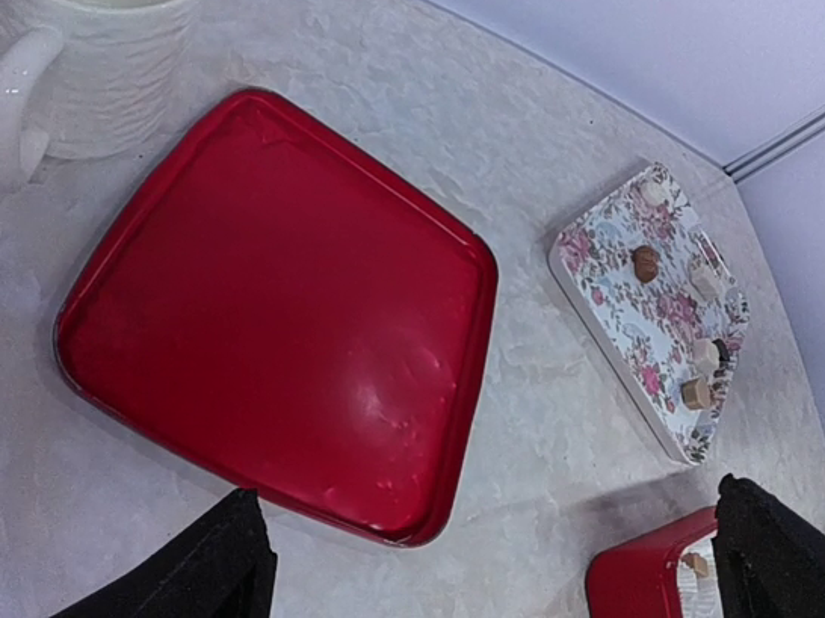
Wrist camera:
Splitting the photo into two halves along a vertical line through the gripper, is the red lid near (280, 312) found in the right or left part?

Left.

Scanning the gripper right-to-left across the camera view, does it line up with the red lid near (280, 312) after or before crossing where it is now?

After.

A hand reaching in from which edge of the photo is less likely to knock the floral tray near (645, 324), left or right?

Left.

